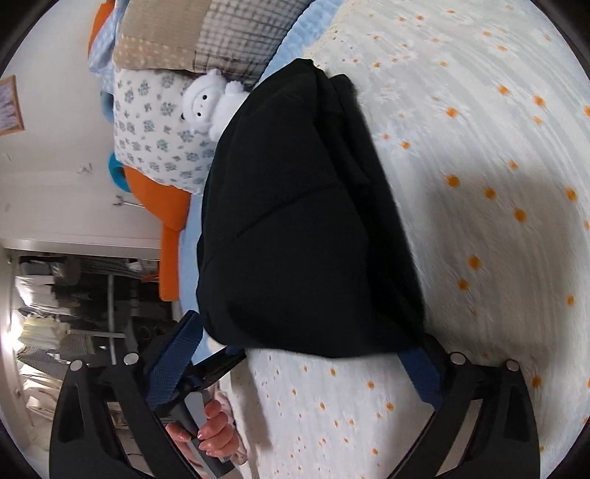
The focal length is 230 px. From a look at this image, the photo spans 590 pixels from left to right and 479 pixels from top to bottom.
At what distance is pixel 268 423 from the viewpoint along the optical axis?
0.692ft

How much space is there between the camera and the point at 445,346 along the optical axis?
0.246ft

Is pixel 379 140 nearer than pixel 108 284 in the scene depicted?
Yes

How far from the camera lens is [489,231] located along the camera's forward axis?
6.5 cm

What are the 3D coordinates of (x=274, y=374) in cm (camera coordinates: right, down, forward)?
(-2.1, 13.3, 20.3)

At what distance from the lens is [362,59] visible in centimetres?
13.6

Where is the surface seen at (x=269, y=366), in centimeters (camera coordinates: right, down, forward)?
(-2.7, 12.8, 21.3)

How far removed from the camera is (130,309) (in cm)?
226.8

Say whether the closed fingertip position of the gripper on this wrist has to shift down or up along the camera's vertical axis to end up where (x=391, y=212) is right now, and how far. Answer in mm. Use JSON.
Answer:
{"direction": "up", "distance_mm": 52}

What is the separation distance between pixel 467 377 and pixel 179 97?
0.599m

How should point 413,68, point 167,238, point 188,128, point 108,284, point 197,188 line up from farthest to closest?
point 108,284
point 167,238
point 197,188
point 188,128
point 413,68

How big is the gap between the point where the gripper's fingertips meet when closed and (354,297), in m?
0.049

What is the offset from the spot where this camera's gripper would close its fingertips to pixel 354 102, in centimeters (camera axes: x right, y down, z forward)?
(4.1, -13.7, 0.6)

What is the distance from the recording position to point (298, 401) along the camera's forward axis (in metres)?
0.163

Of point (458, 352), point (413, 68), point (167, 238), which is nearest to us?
point (458, 352)

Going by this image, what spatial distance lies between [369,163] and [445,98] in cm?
6.0

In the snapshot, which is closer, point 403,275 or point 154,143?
point 403,275

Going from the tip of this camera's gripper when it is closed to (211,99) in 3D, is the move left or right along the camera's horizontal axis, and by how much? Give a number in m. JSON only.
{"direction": "left", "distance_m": 0.160}

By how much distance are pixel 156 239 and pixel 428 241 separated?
159.4 cm

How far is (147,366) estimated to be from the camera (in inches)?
2.67

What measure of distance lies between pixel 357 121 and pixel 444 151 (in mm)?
67

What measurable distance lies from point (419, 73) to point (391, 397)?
0.183 metres

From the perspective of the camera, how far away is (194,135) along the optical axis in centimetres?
45.6

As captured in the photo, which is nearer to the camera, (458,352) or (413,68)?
(458,352)

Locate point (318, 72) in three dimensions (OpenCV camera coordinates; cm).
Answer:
(1.9, -14.2, 14.9)

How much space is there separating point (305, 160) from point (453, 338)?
0.108 m

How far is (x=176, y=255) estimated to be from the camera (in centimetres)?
112.0
